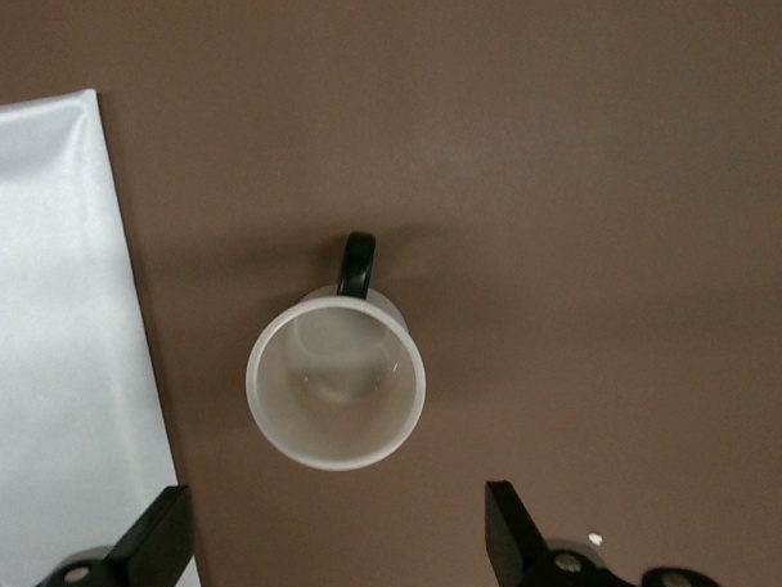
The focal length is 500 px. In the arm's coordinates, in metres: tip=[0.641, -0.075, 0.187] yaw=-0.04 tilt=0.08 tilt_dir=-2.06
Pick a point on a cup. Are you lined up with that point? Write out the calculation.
Cup: at (335, 366)
Going straight down, the gripper lands at: (365, 345)
Gap right in the image ≈ -0.021 m
Gap up in the image ≈ -0.015 m
Image right, in the arm's axes = (cos(yaw), sin(yaw)) = (cos(-0.04), sin(-0.04)) = (0.999, -0.040)
Image up, in the arm's axes = (-sin(yaw), cos(yaw)) = (0.040, 0.999)
Move = gap right × image right + gap up × image up = -0.021 × (0.999, -0.040) + (-0.015) × (0.040, 0.999) = (-0.022, -0.014) m
Goal = tip + move = (0.641, -0.075) + (-0.022, -0.014) = (0.619, -0.089) m
Distance to move = √((-0.022)² + (-0.014)²) = 0.026 m
Lined up (within 0.02 m)? 0.026 ≥ 0.02, so no
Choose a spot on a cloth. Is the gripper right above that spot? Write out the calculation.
Cloth: at (66, 458)
Going straight down, the gripper lands at: (365, 345)
Gap right in the image ≈ -0.225 m
Gap up in the image ≈ -0.087 m
Image right, in the arm's axes = (cos(yaw), sin(yaw)) = (cos(-0.04), sin(-0.04)) = (0.999, -0.040)
Image up, in the arm's axes = (-sin(yaw), cos(yaw)) = (0.040, 0.999)
Move = gap right × image right + gap up × image up = -0.225 × (0.999, -0.040) + (-0.087) × (0.040, 0.999) = (-0.228, -0.078) m
Goal = tip + move = (0.641, -0.075) + (-0.228, -0.078) = (0.413, -0.153) m
Distance to move = √((-0.228)² + (-0.078)²) = 0.241 m
Lined up (within 0.02 m)? 0.241 ≥ 0.02, so no
